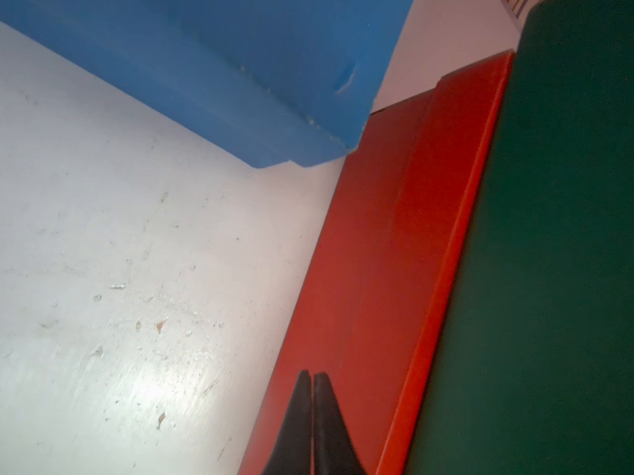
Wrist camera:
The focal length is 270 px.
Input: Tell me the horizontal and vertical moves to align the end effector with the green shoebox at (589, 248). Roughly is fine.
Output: Right 9 cm, up 5 cm.
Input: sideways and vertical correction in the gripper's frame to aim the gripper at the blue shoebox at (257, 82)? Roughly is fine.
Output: Left 1 cm, up 9 cm.
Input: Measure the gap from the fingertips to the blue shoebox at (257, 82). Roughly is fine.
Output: Approximately 9 cm.
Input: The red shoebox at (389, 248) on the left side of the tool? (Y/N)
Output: N.
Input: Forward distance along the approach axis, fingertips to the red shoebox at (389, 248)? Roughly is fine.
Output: Approximately 7 cm.
